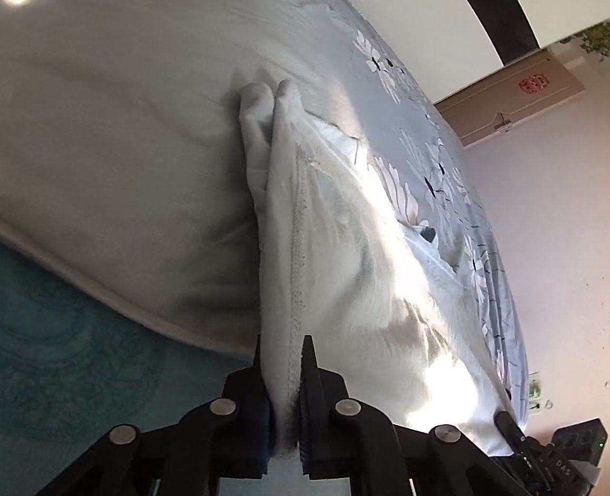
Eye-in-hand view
Query: Check if the surface at (x=510, y=283) is closer to camera than the surface at (x=118, y=245). Reply YES or NO.
Result: NO
Query: Taking the surface at (x=352, y=429) as the closer one, how much farther is the surface at (x=515, y=454)? [cm] Just the number.
Result: 15
Query: Taking depth into account, what's the distance between the surface at (x=352, y=429) and the surface at (x=118, y=245)? [cm] Just the number.
Result: 10
